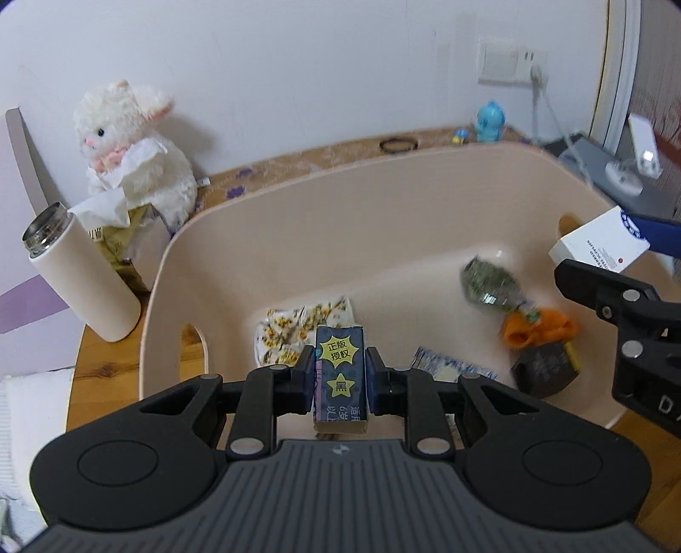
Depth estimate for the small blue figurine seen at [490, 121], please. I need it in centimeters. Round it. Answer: Close to 43 centimeters.
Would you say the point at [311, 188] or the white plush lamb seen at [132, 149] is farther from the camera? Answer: The white plush lamb seen at [132, 149], it's more distant.
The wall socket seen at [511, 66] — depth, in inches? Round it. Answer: 17 inches, roughly.
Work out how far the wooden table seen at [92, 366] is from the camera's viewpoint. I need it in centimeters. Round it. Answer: 26 centimeters, roughly.
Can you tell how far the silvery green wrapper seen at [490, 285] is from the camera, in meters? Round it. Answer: Looks like 0.24 meters.
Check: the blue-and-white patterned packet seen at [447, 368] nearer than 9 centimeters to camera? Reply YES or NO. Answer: NO.
